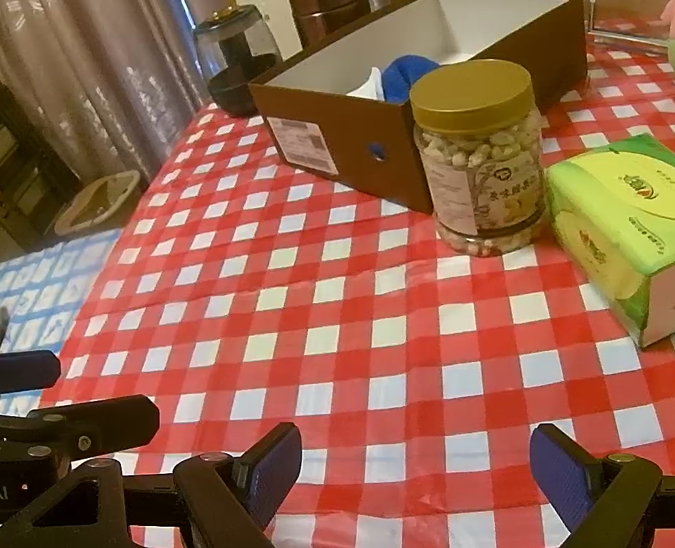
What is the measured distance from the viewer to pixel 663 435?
25.3cm

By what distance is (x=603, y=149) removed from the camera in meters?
0.337

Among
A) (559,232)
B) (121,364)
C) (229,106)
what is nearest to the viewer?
(559,232)

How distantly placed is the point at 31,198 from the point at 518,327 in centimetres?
238.1

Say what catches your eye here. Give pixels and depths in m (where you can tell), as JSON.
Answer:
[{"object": "green tissue pack", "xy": [644, 226], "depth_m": 0.268}, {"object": "gold lid", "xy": [472, 93], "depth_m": 0.340}, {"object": "brown cardboard box", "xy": [348, 129], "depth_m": 0.473}, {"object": "blue cloth", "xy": [407, 75]}]

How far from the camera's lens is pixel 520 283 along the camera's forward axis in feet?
1.239

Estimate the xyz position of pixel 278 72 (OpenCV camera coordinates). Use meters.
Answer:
(-0.075, -0.239, 0.578)

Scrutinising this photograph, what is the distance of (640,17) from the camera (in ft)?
1.841

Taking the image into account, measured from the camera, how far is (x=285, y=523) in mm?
292

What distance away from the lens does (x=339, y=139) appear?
0.495 metres

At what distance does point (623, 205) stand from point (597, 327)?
0.090 metres

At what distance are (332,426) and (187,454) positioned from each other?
0.387 ft

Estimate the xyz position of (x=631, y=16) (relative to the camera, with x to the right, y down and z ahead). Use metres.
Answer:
(0.395, -0.375, 0.573)

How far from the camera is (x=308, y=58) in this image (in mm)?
595

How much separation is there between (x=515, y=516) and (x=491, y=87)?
0.937ft

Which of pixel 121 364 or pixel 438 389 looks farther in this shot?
pixel 121 364

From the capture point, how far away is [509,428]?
0.297 meters

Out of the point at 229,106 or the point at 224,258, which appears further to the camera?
the point at 229,106
